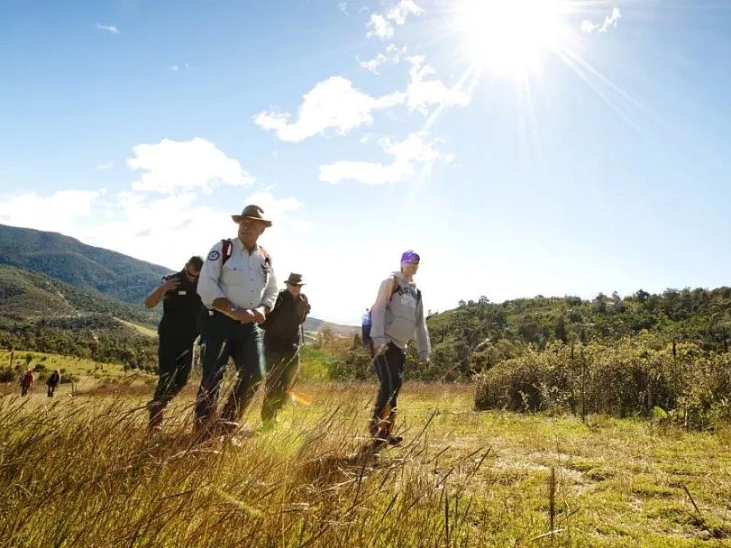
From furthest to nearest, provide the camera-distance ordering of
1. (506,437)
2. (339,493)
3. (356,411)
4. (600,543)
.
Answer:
(506,437) > (356,411) > (600,543) > (339,493)

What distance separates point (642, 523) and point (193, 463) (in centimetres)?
258

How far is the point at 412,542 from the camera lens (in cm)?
200

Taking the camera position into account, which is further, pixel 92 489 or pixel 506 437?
pixel 506 437

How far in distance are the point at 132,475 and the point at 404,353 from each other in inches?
136

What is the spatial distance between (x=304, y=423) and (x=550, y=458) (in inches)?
93.8

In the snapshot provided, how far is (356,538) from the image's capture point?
1928mm

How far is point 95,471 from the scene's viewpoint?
221 centimetres

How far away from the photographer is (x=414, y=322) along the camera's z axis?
17.7 ft

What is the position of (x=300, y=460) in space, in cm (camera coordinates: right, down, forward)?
(-31, 90, 252)

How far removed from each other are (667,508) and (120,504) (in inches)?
126

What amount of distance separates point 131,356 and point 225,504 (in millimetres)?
41712

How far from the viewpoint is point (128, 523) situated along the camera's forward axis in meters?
1.79

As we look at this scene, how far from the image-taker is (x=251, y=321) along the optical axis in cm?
432

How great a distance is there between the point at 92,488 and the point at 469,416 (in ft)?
24.1

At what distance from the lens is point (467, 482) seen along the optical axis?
75.9 inches

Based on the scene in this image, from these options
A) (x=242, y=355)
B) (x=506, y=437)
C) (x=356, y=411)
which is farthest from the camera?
(x=506, y=437)

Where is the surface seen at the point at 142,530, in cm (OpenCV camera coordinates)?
(-77, 89, 185)

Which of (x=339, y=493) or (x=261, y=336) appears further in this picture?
(x=261, y=336)

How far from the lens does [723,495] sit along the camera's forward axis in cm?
349

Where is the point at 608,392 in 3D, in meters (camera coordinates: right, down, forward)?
(4.60, 2.25, 9.67)

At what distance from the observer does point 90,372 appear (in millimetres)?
2910
